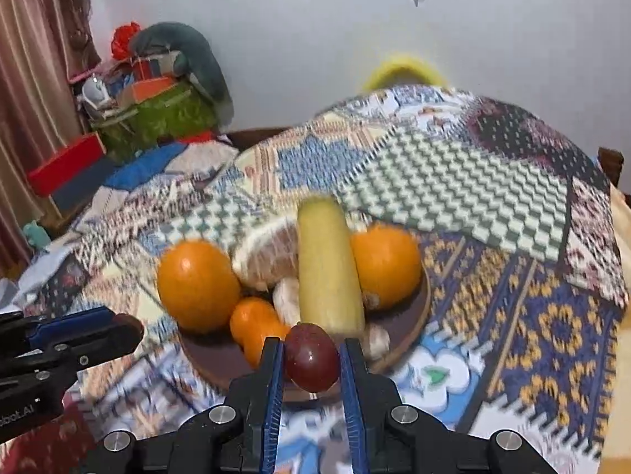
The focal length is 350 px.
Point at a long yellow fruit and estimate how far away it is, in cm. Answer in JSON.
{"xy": [331, 302], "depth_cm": 18.3}
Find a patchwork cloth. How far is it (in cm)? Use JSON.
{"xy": [550, 335], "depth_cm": 19.7}
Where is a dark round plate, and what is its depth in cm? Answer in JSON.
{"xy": [214, 355], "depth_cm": 22.9}
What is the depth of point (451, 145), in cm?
42.6
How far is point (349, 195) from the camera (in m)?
0.396
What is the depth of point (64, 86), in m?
1.295
